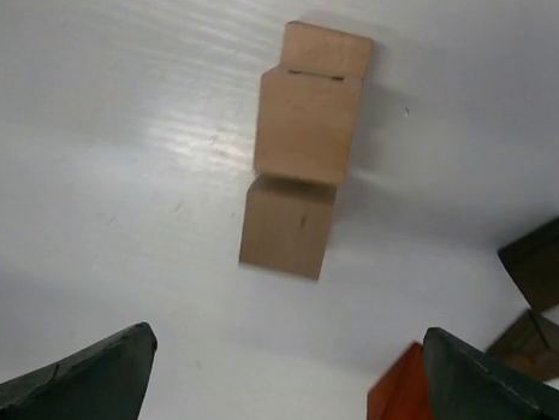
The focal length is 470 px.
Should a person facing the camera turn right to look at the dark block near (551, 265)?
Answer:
no
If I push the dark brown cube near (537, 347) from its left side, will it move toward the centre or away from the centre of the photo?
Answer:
away from the centre
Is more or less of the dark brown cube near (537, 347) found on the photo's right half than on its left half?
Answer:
more
